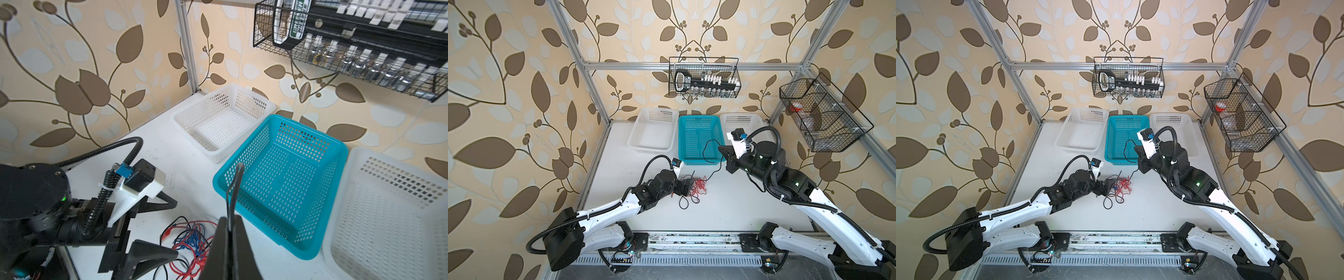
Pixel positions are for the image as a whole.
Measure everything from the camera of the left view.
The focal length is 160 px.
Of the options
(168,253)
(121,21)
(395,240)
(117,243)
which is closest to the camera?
(117,243)

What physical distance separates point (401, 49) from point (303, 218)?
39.3cm

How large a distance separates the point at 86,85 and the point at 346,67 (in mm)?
777

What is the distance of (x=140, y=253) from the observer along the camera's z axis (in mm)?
227

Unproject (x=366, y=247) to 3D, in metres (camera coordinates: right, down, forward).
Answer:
(0.341, 0.255, 0.385)

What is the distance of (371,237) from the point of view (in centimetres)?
40.0

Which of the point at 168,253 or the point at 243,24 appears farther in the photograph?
the point at 243,24

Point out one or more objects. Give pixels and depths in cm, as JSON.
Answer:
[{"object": "label", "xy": [297, 26], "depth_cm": 32.2}]

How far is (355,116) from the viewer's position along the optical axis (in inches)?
19.93

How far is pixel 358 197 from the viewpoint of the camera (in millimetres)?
473

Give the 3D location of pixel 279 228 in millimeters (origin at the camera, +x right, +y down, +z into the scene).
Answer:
(139, 230, 419)

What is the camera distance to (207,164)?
0.574 metres

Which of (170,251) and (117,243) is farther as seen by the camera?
(170,251)

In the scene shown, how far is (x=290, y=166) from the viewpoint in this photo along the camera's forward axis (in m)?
0.554

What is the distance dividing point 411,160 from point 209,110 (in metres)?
0.736

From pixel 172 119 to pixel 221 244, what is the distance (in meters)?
0.609

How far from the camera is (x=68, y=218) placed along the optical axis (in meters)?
0.219

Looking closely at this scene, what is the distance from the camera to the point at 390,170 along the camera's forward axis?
45.9 cm
